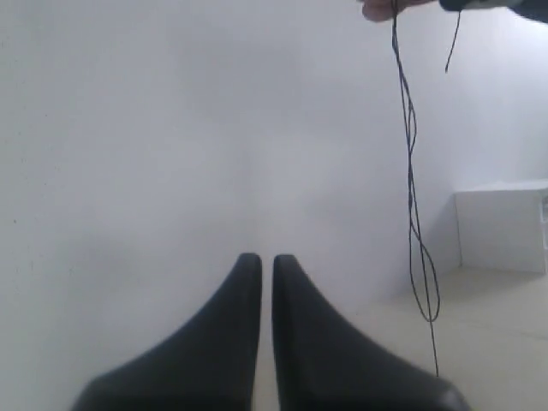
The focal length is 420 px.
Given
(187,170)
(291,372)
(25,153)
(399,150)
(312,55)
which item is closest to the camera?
(291,372)

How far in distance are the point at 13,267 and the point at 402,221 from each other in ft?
2.985

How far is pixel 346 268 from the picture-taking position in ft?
3.280

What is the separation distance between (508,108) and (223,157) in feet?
4.234

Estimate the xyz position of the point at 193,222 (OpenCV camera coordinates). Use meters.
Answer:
(-0.135, 0.062, 0.726)

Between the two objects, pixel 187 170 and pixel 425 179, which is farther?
pixel 425 179

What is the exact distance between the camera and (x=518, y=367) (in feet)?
2.340

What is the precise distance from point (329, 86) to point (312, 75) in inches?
2.24

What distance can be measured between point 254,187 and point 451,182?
79.1 centimetres

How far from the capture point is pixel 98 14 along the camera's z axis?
0.627 m

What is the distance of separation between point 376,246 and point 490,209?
451 mm

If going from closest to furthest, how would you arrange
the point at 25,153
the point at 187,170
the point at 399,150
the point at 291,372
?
the point at 291,372
the point at 25,153
the point at 187,170
the point at 399,150

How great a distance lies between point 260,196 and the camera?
0.823 metres

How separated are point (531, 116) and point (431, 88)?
0.756 metres

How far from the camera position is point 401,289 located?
1.138 m

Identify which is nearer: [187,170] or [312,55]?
[187,170]

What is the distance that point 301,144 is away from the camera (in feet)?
2.933

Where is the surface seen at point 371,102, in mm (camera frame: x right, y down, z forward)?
(245, -209, 1048)

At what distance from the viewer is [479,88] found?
1.432m

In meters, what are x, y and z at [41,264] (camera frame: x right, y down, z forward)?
(-0.310, 0.104, 0.571)

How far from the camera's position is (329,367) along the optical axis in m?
0.062

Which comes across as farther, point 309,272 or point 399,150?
point 399,150

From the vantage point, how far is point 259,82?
2.681 ft
